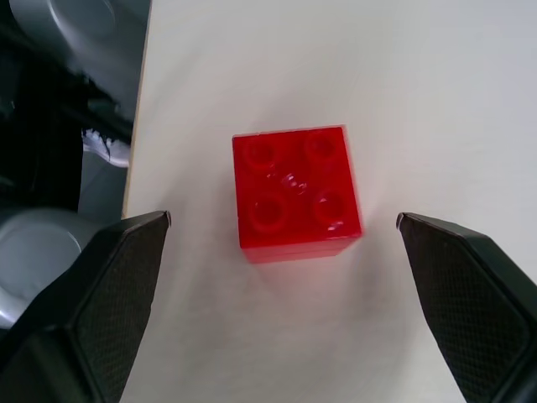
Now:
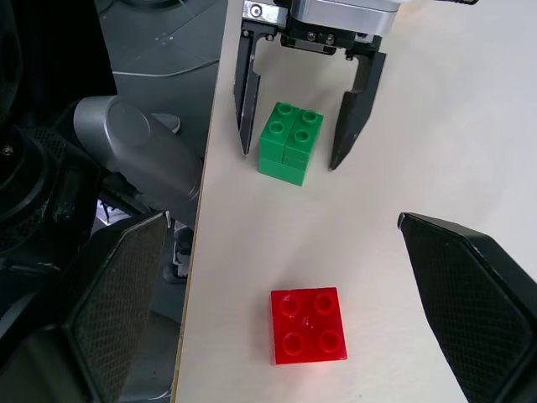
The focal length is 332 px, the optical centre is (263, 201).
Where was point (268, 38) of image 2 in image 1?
out of view
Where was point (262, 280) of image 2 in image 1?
hidden
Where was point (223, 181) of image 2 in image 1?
[192, 47]
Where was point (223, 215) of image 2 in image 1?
[194, 90]
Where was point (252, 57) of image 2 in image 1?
out of view
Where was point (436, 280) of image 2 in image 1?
on the gripper
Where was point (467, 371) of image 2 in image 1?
on the gripper
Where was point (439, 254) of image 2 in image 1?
on the gripper
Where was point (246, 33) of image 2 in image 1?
out of view
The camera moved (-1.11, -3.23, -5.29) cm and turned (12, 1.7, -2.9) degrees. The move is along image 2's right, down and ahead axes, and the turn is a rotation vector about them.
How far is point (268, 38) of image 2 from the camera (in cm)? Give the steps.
Match in image 1: out of view, so can't triangulate
Depth ≈ 20.6 cm
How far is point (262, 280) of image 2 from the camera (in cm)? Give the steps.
Match in image 1: hidden, so can't triangulate
Depth ≈ 20.5 cm
